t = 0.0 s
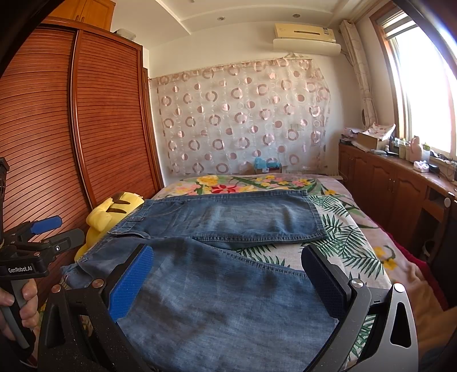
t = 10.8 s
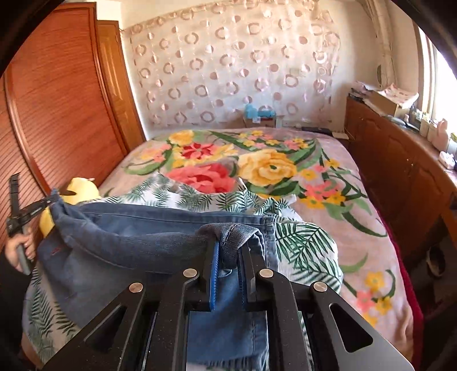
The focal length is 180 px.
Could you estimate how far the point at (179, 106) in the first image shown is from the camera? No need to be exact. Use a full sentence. From where the picture was taken, the point at (179, 106) in the first image shown is about 2.0 m away.
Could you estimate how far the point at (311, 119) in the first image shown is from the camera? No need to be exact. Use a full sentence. The point at (311, 119) in the first image shown sits 1.8 m from the camera.
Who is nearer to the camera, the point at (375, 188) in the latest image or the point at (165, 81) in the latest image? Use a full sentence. For the point at (375, 188) in the latest image versus the point at (165, 81) in the latest image, closer to the camera is the point at (375, 188) in the latest image.
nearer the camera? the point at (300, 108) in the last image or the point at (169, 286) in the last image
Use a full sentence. Out of the point at (300, 108) in the last image and the point at (169, 286) in the last image, closest to the camera is the point at (169, 286) in the last image.
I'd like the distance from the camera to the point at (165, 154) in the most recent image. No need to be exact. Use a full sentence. Along the camera's viewing axis, the point at (165, 154) in the most recent image is 1.0 m out.
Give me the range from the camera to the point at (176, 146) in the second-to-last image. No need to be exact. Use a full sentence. From the lens, the point at (176, 146) in the second-to-last image is about 2.2 m away.
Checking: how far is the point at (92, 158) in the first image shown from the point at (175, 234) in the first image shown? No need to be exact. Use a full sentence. As the crow flies, the point at (92, 158) in the first image shown to the point at (175, 234) in the first image shown is 0.9 m.
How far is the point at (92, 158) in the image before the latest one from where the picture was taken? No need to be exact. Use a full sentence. Relative to the camera, the point at (92, 158) in the image before the latest one sits at a depth of 0.8 m.
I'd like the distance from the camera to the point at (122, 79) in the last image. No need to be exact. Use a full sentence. Relative to the camera, the point at (122, 79) in the last image sits at a depth of 1.4 m.
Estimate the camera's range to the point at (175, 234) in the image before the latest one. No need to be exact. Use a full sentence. Measured from the camera, the point at (175, 234) in the image before the latest one is 0.3 m away.
